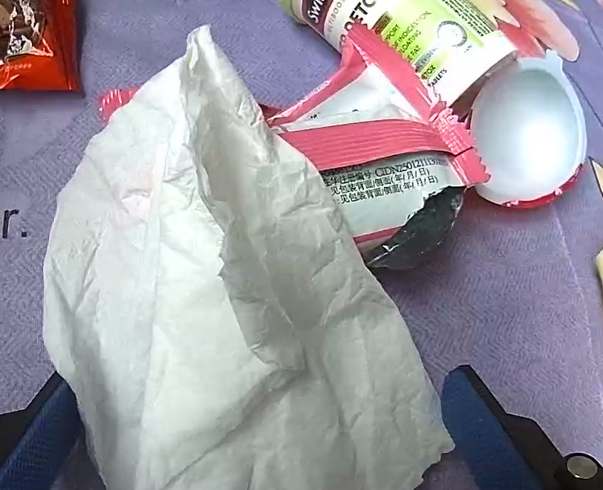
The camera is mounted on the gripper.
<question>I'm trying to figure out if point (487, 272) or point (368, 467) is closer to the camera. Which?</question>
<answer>point (368, 467)</answer>
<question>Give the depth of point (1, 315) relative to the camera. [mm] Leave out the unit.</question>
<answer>110</answer>
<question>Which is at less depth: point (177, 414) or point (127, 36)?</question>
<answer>point (177, 414)</answer>
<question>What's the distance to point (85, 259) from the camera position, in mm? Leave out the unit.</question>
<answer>105</answer>
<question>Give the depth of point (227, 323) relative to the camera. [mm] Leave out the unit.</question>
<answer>93</answer>
